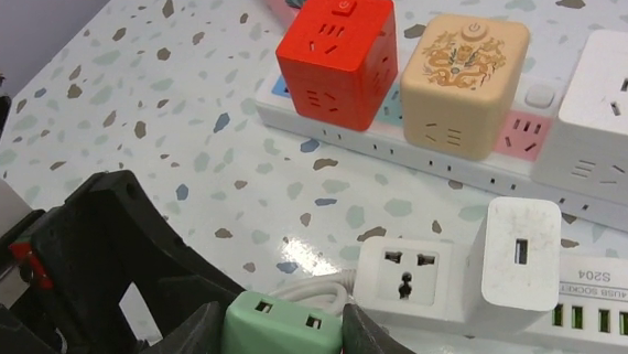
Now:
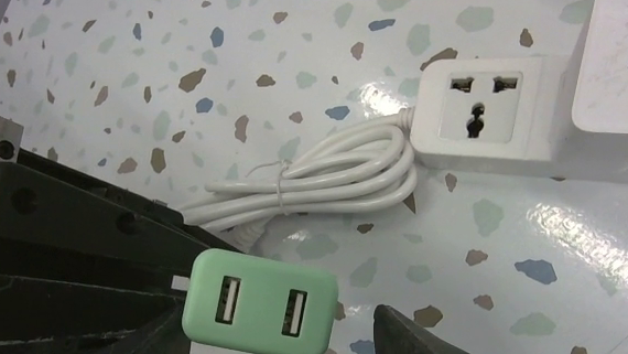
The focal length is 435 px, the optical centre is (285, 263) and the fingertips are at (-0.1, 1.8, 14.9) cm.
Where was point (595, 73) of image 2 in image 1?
[494, 262]
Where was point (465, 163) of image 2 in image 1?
[397, 319]
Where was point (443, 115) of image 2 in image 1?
[379, 278]
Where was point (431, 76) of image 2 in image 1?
[369, 248]
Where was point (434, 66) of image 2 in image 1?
[371, 240]
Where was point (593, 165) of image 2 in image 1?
[495, 328]
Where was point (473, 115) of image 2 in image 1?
[403, 281]
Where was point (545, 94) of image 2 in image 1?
[456, 271]
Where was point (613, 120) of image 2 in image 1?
[509, 298]
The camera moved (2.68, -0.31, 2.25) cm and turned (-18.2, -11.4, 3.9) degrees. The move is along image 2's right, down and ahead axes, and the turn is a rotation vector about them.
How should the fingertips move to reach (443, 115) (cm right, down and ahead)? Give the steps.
Same point in image 1: (379, 278)
Lens distortion: small
With the camera's turn undone = (379, 278) rotated by (18.2, 11.4, -3.9) degrees = (478, 122)
Disparity in x = 478 - 443 = 35 px
Pixels from centre = 478 - 285 = 193 px
Depth = (focal length × move right - pixels from centre × move ahead) / disparity = (435 × 2.68 - 193 × 2.25) / 35 = (1165.8 - 434.25) / 35 = 731.55 / 35 = 20.9 cm
Right of the camera = (x - centre x) × depth / focal length = (443 - 285) × 20.9 / 435 = 7.6 cm
Down from the camera = (y - centre y) × depth / focal length = (115 - 263) × 20.9 / 435 = -7.1 cm
Offset = (right, down, depth) - fingertips = (7.6, -7.1, 20.9) - (-0.1, 1.8, 14.9) = (7.7, -8.9, 6.0) cm
Between the fingers? no
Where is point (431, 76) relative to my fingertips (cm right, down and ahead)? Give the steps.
Same point in image 1: (369, 248)
Lens distortion: small
With the camera's turn undone = (369, 248) rotated by (18.2, 11.4, -3.9) degrees = (467, 87)
Disparity in x = 467 - 431 = 36 px
Pixels from centre = 467 - 285 = 182 px
Depth = (focal length × move right - pixels from centre × move ahead) / disparity = (435 × 2.68 - 182 × 2.25) / 36 = (1165.8 - 409.5) / 36 = 756.3 / 36 = 21.0 cm
Right of the camera ≈ 7.2 cm
Down from the camera ≈ -9.2 cm
Offset = (right, down, depth) - fingertips = (7.2, -9.2, 21.0) - (-0.1, 1.8, 14.9) = (7.3, -11.0, 6.1) cm
Between the fingers? no
